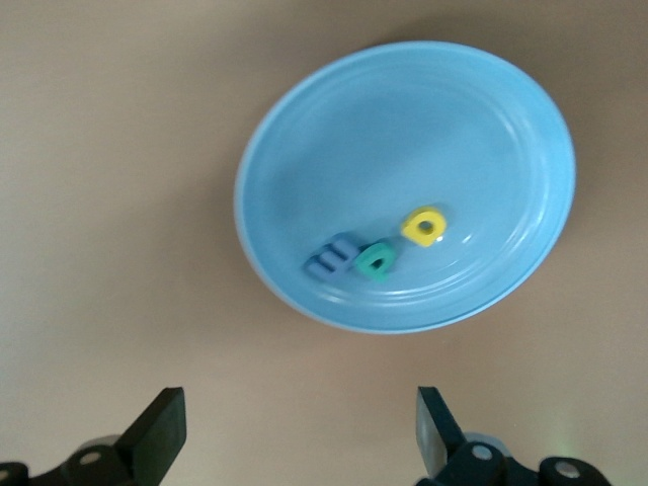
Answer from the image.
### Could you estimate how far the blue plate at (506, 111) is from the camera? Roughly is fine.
0.21 m.

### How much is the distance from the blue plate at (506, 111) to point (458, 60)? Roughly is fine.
0.04 m.

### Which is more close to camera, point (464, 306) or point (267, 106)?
Point (267, 106).

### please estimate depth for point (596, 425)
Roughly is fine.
0.40 m.

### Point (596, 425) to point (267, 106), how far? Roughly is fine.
0.45 m.

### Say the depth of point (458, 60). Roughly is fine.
0.19 m.

